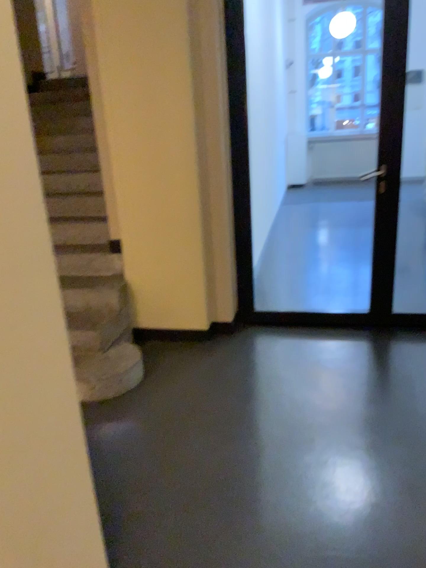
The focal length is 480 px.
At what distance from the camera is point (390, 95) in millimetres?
2844

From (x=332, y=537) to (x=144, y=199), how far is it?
6.91 ft

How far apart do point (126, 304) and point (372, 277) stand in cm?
166

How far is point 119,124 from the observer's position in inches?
115

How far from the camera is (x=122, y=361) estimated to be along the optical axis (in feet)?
9.06

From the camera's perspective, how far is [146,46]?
8.95 feet

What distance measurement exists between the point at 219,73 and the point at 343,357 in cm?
188

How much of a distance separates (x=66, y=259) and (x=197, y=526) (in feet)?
7.04

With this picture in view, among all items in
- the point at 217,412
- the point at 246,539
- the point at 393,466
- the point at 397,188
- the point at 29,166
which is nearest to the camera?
the point at 29,166

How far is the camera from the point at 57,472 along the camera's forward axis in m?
1.11

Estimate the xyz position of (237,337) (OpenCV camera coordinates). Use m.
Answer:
(0.18, 0.42, 3.34)

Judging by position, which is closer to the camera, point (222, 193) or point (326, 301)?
point (222, 193)

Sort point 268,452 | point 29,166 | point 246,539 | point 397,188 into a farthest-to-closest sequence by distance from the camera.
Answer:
1. point 397,188
2. point 268,452
3. point 246,539
4. point 29,166

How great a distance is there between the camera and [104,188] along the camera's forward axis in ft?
10.3

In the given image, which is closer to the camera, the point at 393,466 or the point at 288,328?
the point at 393,466

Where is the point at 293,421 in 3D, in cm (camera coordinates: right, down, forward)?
(40, 72, 237)

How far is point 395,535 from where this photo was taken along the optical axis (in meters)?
1.69

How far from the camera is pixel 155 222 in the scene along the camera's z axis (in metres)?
3.04

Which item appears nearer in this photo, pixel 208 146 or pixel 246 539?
pixel 246 539

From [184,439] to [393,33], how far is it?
99.8 inches

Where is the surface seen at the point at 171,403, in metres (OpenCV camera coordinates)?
(-0.22, 0.68, 2.58)

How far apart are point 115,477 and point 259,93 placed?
2.39 m

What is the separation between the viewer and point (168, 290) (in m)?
3.20
